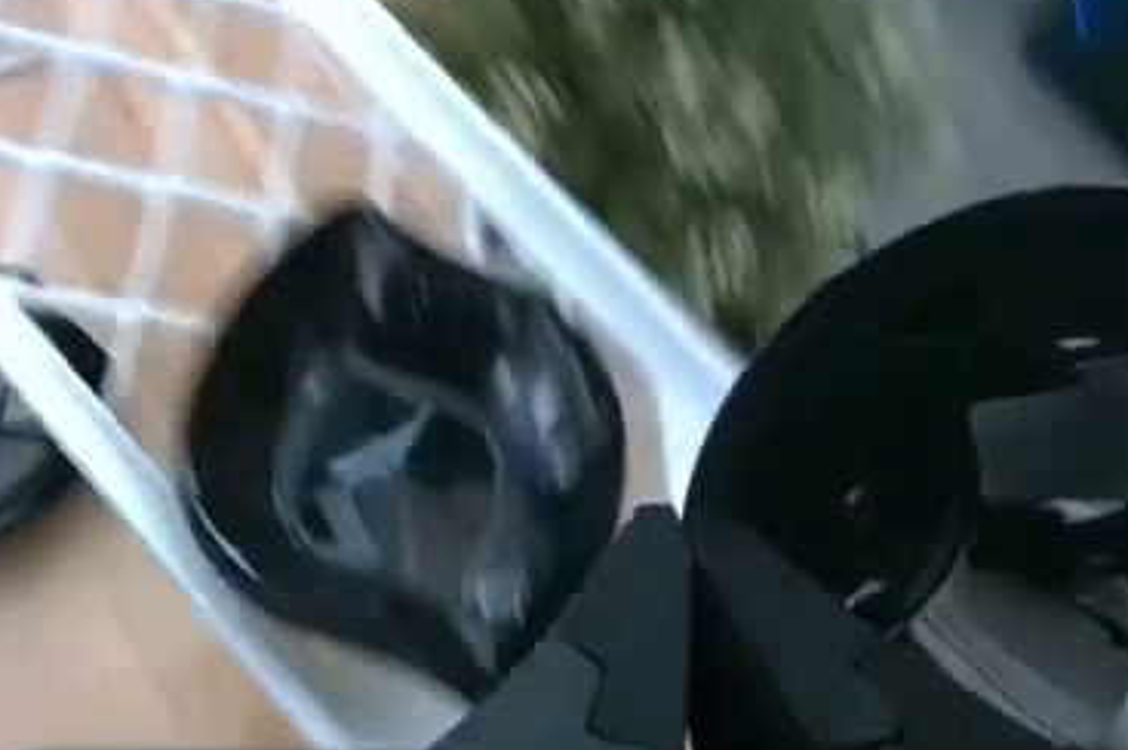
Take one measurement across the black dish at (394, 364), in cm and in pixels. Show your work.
Actual size ≈ 7.7 cm
Opposite edges: (313, 628), (493, 281)
Size in the image = √((493 − 313)² + (628 − 281)²) = 391 px
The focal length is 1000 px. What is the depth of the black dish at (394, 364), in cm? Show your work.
Depth = focal length × actual size ÷ size in the image = 1000 × 7.7 ÷ 391 = 19.7 cm
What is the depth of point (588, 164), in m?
0.290
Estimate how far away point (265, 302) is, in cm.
19.1
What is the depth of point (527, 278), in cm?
26.4
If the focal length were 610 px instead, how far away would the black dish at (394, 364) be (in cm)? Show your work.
Depth = focal length × actual size ÷ size in the image = 610 × 7.7 ÷ 391 = 12.0 cm
